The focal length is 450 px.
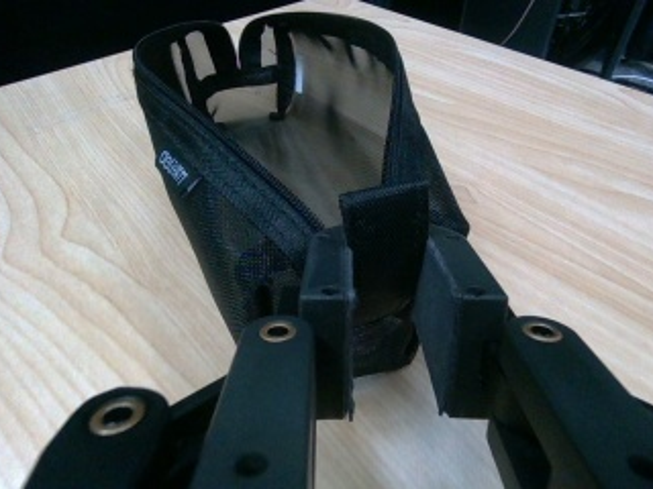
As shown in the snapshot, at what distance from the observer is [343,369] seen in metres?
0.076

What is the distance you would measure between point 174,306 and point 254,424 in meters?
0.140

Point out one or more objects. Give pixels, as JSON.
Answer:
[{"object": "mesh pouch", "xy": [286, 174]}]

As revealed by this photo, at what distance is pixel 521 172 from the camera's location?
0.798 ft

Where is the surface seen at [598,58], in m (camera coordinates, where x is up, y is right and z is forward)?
(0.685, 1.000, 1.583)

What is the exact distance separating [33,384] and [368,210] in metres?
0.144

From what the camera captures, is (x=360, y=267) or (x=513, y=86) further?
(x=513, y=86)

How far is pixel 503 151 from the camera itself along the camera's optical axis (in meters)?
0.258

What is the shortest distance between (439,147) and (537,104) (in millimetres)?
94

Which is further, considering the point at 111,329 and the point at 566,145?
the point at 566,145

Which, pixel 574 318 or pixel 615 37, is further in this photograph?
pixel 615 37

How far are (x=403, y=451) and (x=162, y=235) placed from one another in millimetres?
144

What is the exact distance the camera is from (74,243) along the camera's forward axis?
21.1 cm

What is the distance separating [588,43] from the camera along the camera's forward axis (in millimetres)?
1500

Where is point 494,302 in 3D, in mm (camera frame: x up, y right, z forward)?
(-10, 28, 72)

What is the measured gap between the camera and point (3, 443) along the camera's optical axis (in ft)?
0.475

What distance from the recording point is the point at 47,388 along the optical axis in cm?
15.8

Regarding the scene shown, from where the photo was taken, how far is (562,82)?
1.056ft
